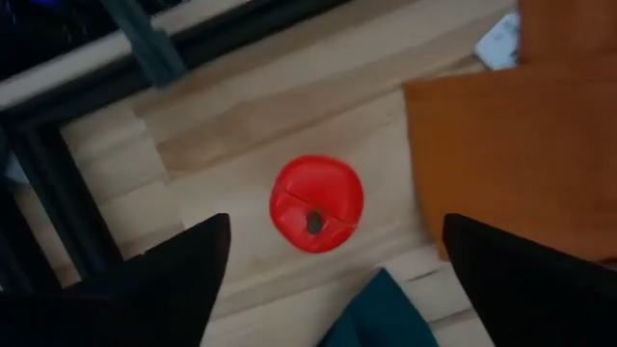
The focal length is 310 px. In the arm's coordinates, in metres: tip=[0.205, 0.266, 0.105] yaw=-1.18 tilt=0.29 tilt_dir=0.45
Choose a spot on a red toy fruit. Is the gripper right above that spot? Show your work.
Red toy fruit: at (318, 197)
Where the gripper would land: (331, 204)
Gap right in the picture ≈ -0.008 m
Gap up in the picture ≈ 0.005 m
Picture right, in the arm's axes = (cos(yaw), sin(yaw)) = (cos(-1.18), sin(-1.18)) = (0.381, -0.925)
Picture up, in the arm's axes = (-sin(yaw), cos(yaw)) = (0.925, 0.381)
Move = gap right * picture right + gap up * picture up = -0.008 * (0.381, -0.925) + 0.005 * (0.925, 0.381) = (0.002, 0.009) m
Goal = tip + move = (0.205, 0.266) + (0.002, 0.009) = (0.207, 0.275) m
Distance to move = sqrt(0.002^2 + 0.009^2) = 0.009 m
Lined up (within 0.02 m)? 0.009 < 0.02, so yes
